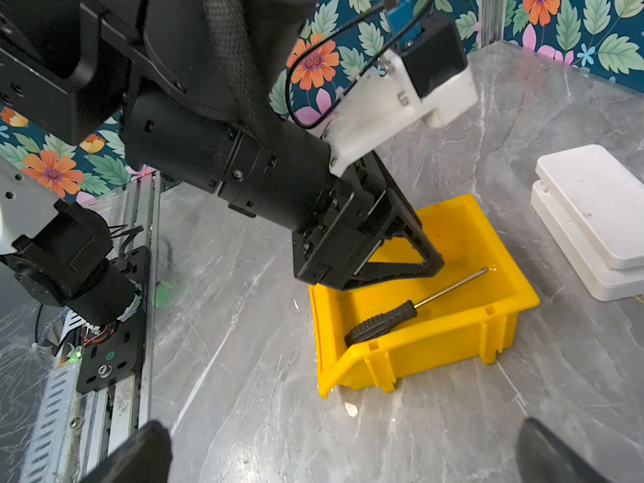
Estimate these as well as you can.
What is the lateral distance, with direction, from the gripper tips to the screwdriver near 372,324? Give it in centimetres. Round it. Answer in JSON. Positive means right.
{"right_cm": 4}
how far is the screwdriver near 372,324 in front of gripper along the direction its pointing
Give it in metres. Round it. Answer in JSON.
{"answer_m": 0.19}
